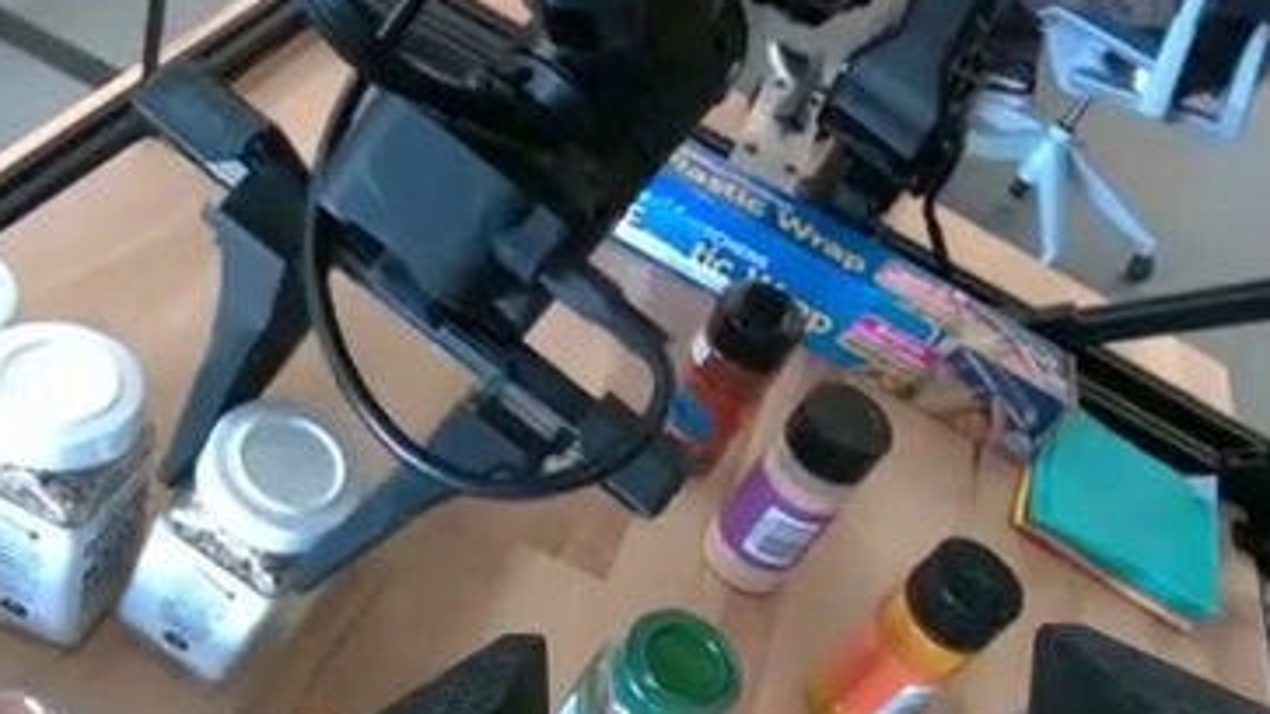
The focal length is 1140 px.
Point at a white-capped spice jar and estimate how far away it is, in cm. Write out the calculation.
Pixel: (215, 607)
Edges: (172, 504), (294, 565)
Span in the image = sqrt((294 - 172)**2 + (565 - 504)**2) = 136 px
True span ~ 3.9 cm
Distance from the camera = focal length * true span / span in the image = 1140 * 3.9 / 136 = 32.7 cm
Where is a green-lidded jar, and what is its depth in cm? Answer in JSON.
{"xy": [655, 691], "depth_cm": 37.9}
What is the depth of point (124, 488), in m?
0.336
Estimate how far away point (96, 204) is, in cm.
50.0
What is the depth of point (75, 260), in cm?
47.6
